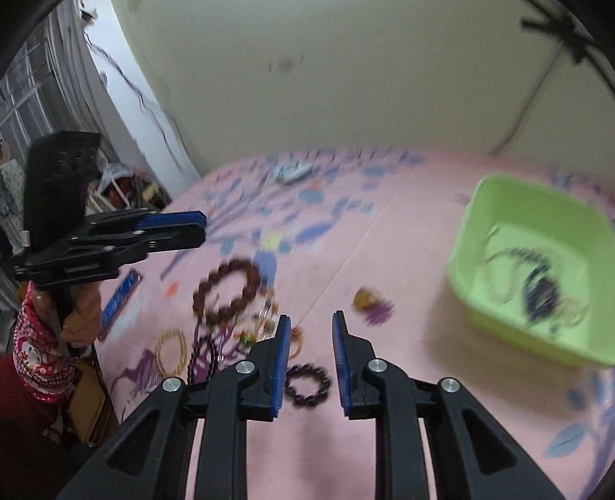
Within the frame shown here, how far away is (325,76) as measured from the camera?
1.129 feet

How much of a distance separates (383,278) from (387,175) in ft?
0.67

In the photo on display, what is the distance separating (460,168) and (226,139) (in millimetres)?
591

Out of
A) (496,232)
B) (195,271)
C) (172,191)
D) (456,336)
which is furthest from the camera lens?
(172,191)

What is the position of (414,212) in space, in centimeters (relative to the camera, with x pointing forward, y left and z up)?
(26.3, -12.6, 4.6)

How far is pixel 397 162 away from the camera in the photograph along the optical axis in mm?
368

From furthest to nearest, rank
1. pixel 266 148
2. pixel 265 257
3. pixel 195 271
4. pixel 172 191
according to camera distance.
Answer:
pixel 172 191 → pixel 266 148 → pixel 195 271 → pixel 265 257

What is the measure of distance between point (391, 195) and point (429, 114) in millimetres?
166

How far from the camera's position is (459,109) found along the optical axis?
0.26 meters

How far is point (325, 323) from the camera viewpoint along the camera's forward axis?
19.9 centimetres

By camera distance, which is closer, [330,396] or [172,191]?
[330,396]

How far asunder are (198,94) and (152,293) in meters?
0.53

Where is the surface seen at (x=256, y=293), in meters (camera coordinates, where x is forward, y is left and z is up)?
(0.253, 0.056, -0.047)

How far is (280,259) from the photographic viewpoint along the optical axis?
28.0 centimetres

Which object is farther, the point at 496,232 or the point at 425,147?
the point at 425,147

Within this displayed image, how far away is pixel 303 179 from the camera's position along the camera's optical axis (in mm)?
421

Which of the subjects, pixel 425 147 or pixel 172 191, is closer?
pixel 425 147

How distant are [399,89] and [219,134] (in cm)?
51.3

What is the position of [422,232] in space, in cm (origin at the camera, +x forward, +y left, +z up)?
(23.6, -12.3, 1.9)

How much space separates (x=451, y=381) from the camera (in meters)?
0.06

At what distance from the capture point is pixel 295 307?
0.730 ft

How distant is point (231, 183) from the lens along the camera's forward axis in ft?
1.80

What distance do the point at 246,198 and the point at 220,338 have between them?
291 mm
